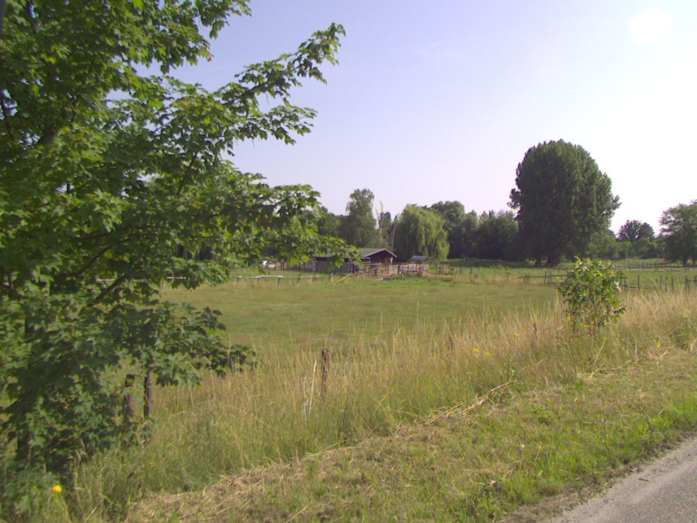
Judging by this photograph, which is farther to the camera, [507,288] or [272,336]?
[507,288]

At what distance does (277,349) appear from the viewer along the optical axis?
2042 cm

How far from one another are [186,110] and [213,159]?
40.9 inches

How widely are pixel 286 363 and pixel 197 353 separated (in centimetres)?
278

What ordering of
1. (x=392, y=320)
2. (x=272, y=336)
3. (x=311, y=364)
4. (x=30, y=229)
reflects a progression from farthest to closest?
(x=392, y=320), (x=272, y=336), (x=311, y=364), (x=30, y=229)

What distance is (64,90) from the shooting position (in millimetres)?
4401

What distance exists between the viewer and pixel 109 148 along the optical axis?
440 cm

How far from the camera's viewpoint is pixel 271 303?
39347 millimetres

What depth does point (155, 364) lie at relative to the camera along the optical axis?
17.7 metres

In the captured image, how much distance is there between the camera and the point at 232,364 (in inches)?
678

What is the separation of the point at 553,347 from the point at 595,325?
33.8 inches

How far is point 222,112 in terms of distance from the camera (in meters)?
5.37

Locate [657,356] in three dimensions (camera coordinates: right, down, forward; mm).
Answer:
(4937, 1464, 10077)

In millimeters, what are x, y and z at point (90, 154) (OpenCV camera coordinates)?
(-1918, -761, 4336)

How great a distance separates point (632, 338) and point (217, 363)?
10.9 m

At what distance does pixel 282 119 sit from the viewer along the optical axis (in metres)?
5.92

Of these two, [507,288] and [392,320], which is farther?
[507,288]

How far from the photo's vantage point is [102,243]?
5698mm

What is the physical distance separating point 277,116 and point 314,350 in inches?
568

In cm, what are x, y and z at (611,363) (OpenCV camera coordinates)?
(378, 142, 904)

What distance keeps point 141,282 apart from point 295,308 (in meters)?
30.3

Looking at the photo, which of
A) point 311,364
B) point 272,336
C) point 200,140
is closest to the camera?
point 200,140

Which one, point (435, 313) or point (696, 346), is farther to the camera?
point (435, 313)
